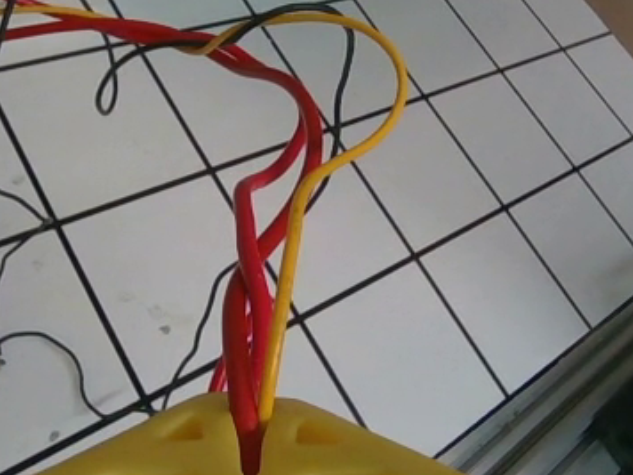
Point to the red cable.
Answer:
[308,127]

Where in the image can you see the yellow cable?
[402, 86]

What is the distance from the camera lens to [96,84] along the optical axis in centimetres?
39.9

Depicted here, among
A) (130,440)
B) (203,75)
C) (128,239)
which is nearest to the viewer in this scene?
(130,440)

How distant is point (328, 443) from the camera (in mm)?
80

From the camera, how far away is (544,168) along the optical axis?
562 millimetres

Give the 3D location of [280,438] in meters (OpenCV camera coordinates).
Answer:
(-0.004, 0.022, 0.080)

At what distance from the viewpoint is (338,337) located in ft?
1.326

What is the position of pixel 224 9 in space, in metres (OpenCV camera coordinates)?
(-0.064, -0.159, 0.476)

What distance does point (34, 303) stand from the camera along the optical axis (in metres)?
0.328

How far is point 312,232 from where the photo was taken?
0.428 metres

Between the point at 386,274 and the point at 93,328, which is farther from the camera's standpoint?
the point at 386,274

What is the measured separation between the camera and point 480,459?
41.4cm

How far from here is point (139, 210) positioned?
1.236 ft

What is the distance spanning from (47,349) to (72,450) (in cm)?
4.7

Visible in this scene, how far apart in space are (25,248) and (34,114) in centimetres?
8.1

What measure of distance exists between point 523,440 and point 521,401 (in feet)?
0.076

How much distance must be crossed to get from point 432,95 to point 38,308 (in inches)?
13.27

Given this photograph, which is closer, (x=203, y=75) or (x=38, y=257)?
(x=38, y=257)
